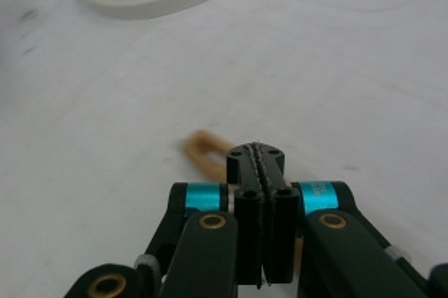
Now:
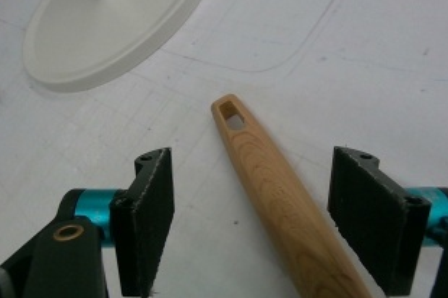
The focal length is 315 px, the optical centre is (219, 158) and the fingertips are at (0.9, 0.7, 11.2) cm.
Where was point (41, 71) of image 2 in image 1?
out of view
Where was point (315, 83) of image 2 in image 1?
out of view
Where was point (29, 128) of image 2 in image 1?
[78, 53]
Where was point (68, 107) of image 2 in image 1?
[127, 35]
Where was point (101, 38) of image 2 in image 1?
out of view
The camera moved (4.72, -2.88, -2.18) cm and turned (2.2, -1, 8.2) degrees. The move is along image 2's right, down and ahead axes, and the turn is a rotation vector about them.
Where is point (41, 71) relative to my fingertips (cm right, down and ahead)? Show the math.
In image 1: out of view, so can't triangulate
Depth by eye ≈ 27.0 cm
Right of the camera = (x − centre x) × depth / focal length = (41 − 219) × 27.0 / 315 = -15.3 cm
Down from the camera = (y − centre y) × depth / focal length = (71 − 158) × 27.0 / 315 = -7.5 cm
Offset = (right, down, depth) − fingertips = (-15.3, -7.5, 27.0) − (0.9, 0.7, 11.2) = (-16.2, -8.2, 15.8) cm
If I closed now, would that point be between the fingertips? no
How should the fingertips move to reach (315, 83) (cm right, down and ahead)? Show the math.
In image 1: out of view, so can't triangulate
Depth by eye ≈ 16.3 cm
Right of the camera = (x − centre x) × depth / focal length = (315 − 219) × 16.3 / 315 = 5.0 cm
Down from the camera = (y − centre y) × depth / focal length = (83 − 158) × 16.3 / 315 = -3.9 cm
Offset = (right, down, depth) − fingertips = (5.0, -3.9, 16.3) − (0.9, 0.7, 11.2) = (4.1, -4.6, 5.1) cm
If I closed now, would that point be between the fingertips? no
